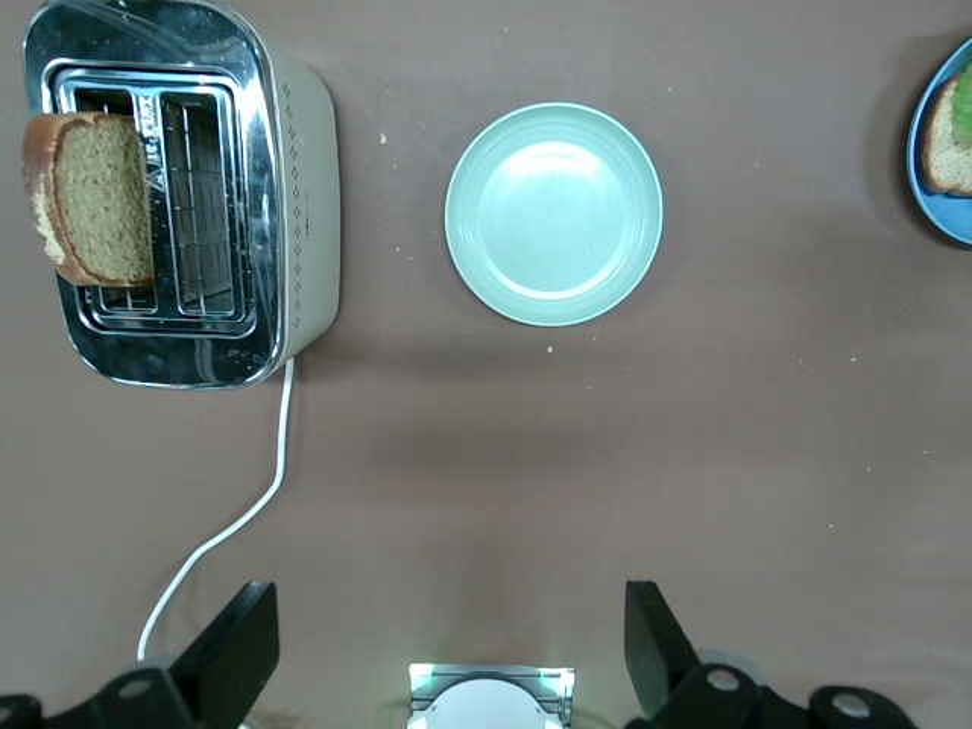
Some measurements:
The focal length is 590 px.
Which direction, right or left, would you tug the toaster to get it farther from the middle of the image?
left
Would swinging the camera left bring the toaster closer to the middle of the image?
yes
